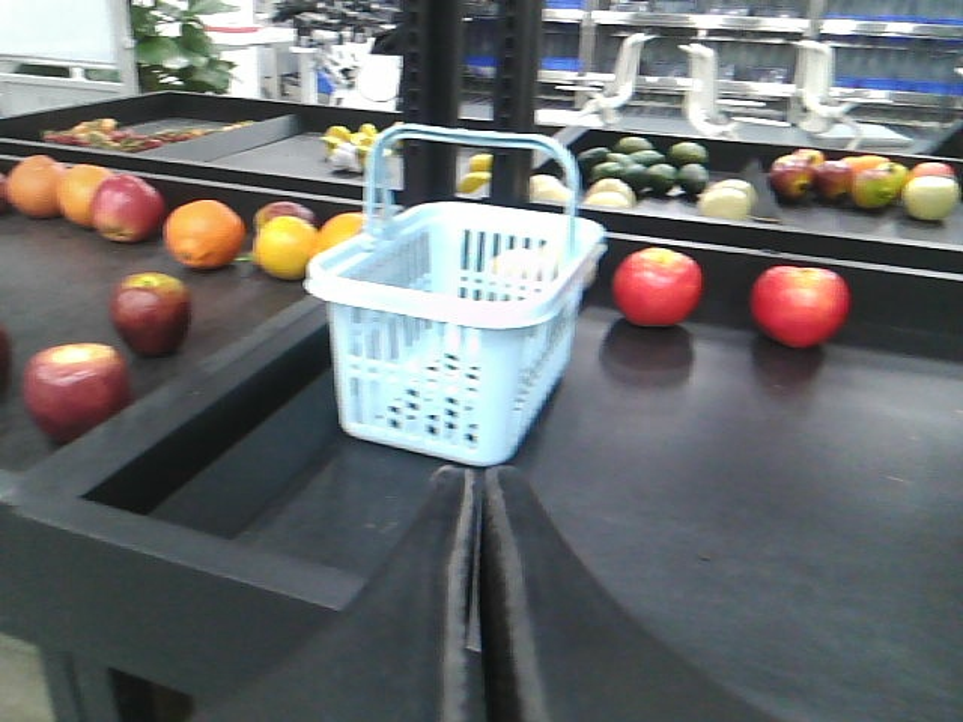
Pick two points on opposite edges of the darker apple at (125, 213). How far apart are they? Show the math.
True size: about 9.6 cm
Edge pixels: (112, 239), (142, 180)
Size in the image = sqrt((142 - 112)^2 + (239 - 180)^2) = 66 px
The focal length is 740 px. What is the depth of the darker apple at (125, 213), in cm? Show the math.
Depth = focal length * true size / size in the image = 740 * 9.6 / 66 = 107.6 cm
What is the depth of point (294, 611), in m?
0.379
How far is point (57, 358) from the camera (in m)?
0.599
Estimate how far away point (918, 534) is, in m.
0.551
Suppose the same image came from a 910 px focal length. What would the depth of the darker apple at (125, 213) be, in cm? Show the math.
Depth = focal length * true size / size in the image = 910 * 9.6 / 66 = 132.4 cm
